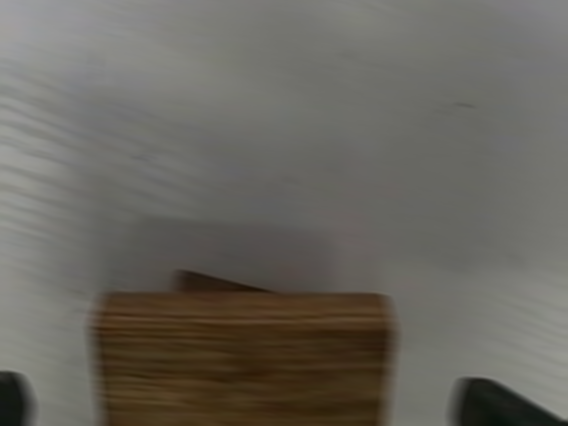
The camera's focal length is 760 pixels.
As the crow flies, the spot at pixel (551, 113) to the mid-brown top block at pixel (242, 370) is 3 inches.
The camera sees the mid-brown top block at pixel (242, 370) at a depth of 6 inches.
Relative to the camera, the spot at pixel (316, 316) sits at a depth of 6 inches.
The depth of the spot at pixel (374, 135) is 6 inches.
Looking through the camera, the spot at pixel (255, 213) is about 7 inches away.
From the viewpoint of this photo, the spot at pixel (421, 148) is 6 inches away.
